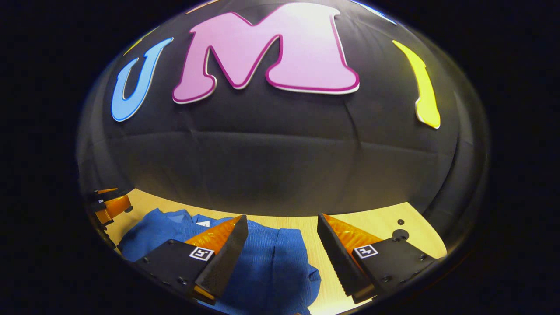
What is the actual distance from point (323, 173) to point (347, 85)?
18.9 centimetres

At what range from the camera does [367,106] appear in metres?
0.196

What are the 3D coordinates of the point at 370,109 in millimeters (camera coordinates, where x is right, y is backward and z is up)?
(161, -198, 107)

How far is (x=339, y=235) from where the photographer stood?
9.3cm

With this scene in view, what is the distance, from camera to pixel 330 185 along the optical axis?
0.274 meters

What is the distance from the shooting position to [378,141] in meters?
0.225

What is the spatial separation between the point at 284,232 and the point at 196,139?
28.1 centimetres

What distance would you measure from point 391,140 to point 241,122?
299mm

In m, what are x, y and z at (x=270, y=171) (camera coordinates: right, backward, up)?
(-0.020, -0.262, -0.022)

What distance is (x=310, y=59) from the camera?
0.164m

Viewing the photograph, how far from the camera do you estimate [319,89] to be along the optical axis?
0.188 m

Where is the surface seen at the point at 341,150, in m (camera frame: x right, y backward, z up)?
(0.109, -0.238, 0.022)

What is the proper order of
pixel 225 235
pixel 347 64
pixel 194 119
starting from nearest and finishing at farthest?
1. pixel 225 235
2. pixel 347 64
3. pixel 194 119

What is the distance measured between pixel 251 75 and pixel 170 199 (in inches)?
17.66

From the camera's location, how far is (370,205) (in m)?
0.307

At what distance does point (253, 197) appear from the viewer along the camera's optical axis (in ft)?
0.959

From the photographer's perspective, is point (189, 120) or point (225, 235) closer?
point (225, 235)

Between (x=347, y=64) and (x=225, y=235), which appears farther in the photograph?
(x=347, y=64)

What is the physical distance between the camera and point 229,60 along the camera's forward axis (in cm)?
16.5

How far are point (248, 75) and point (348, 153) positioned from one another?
235 mm

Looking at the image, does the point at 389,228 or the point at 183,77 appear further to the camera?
the point at 389,228

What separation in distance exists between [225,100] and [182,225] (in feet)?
1.083

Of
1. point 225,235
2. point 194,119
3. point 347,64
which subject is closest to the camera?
point 225,235
